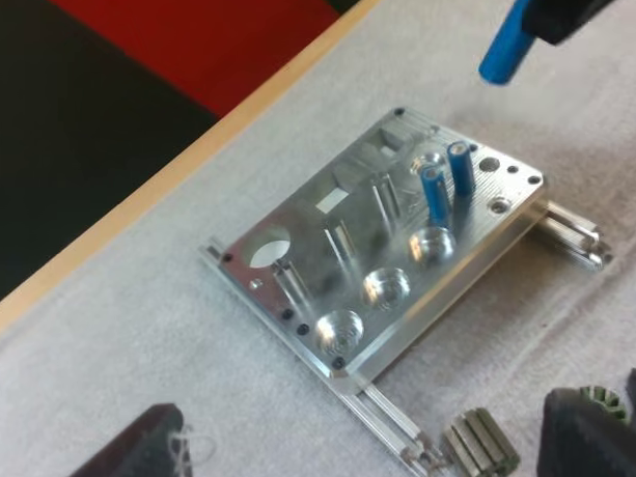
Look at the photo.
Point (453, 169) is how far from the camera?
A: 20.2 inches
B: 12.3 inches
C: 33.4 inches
A
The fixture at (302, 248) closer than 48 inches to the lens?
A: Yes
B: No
A
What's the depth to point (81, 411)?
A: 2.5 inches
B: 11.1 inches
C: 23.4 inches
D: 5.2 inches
C
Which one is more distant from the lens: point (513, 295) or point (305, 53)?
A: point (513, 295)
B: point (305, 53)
B
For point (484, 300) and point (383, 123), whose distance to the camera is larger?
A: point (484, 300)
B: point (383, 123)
B
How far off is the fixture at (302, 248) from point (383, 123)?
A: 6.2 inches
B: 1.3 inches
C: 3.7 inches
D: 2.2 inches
A
